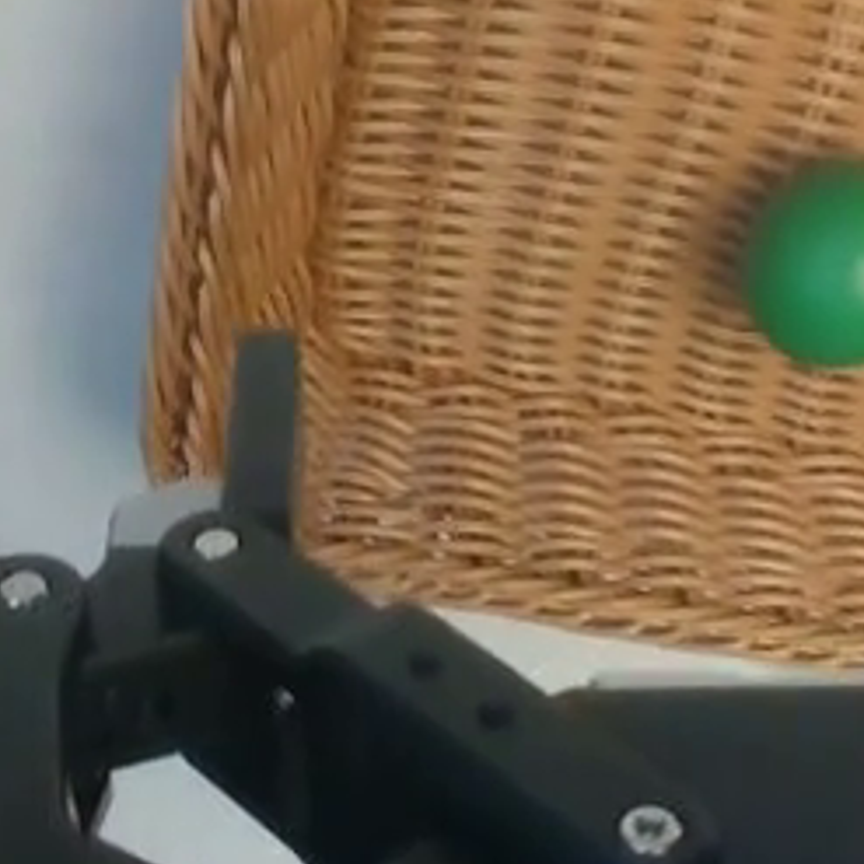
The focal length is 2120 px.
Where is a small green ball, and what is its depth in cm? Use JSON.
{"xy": [844, 260], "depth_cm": 45.2}
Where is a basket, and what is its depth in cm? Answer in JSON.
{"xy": [519, 36], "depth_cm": 45.6}
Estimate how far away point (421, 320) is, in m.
0.503
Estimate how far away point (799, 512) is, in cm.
51.9
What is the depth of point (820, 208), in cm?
45.3
